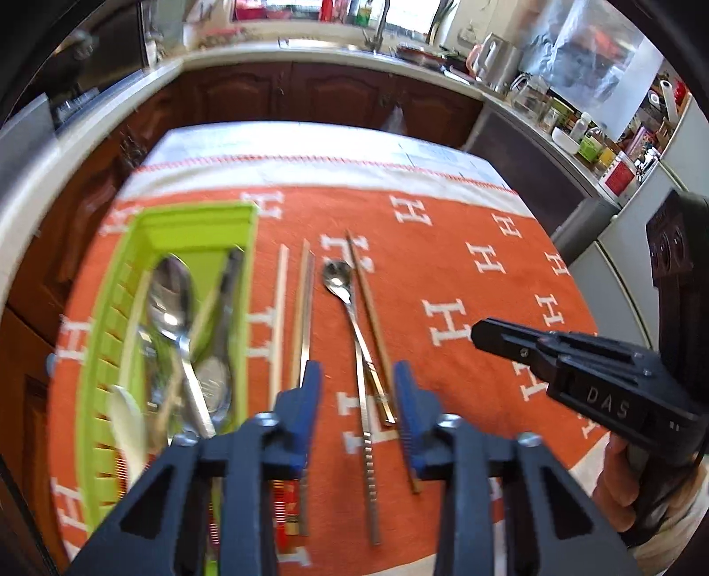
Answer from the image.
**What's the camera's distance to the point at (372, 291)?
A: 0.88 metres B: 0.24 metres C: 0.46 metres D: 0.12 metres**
B

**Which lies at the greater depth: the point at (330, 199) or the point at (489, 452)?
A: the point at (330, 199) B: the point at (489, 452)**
A

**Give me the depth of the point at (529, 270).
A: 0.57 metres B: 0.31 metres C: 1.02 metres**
B

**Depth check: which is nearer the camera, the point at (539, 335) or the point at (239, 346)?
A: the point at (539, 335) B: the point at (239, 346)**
A

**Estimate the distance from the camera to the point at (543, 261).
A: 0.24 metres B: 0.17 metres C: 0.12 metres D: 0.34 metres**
D

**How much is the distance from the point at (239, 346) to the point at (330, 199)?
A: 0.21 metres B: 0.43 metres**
A

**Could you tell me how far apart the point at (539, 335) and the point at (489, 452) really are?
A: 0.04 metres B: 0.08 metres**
B

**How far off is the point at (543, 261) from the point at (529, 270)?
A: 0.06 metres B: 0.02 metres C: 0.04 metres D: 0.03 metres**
A

